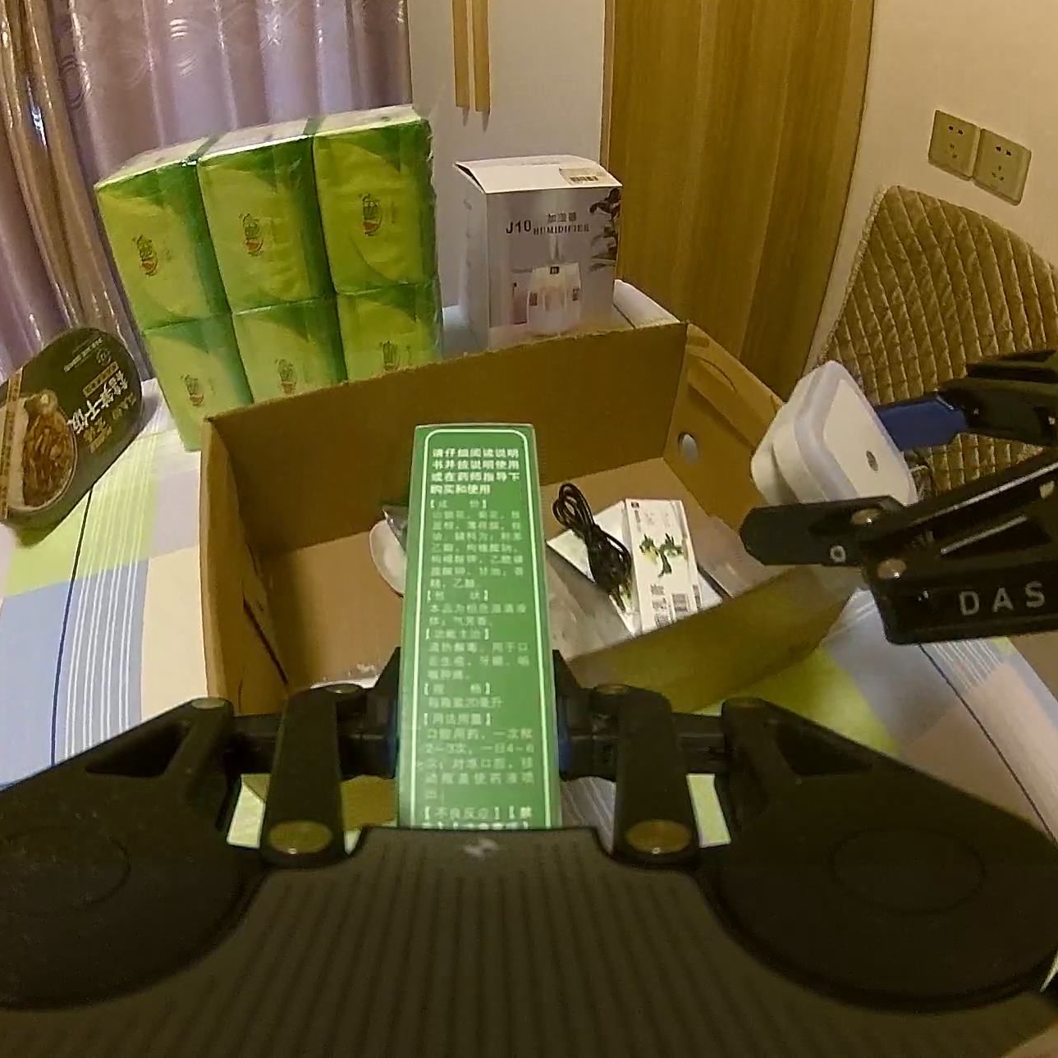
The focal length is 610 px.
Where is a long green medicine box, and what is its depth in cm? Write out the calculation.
Pixel: (478, 616)
Edge pixels: (402, 630), (548, 624)
Apparent span = √((548 − 402)² + (630 − 624)²) = 146 px
Actual span ≈ 2.9 cm
Depth = focal length × actual span / apparent span = 610 × 2.9 / 146 = 12.1 cm
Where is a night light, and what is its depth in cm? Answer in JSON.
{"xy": [831, 443], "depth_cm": 15.7}
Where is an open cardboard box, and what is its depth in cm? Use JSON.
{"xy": [231, 517], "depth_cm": 31.0}
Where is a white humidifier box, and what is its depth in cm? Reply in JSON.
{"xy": [543, 246], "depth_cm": 52.5}
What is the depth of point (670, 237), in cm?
73.6
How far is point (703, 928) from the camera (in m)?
0.045
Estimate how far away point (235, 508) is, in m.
0.338
